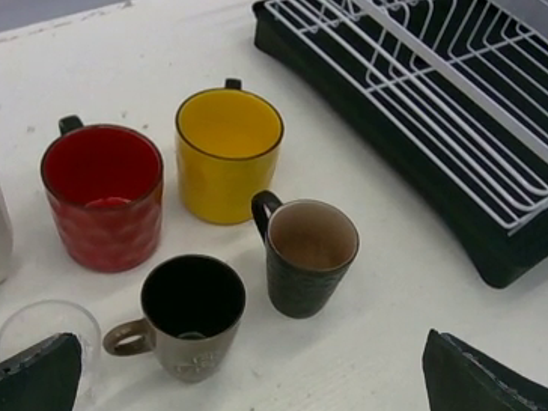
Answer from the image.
(1) If the photo were rotated 90 degrees clockwise, would the black cup at (310, 240) appear below or above the brown cup at (194, 295)?
Solution: below
(2) If this photo were mirrored top-to-bottom, would the brown cup at (194, 295) appear on the right or left of the black cup at (310, 240)?
Solution: left
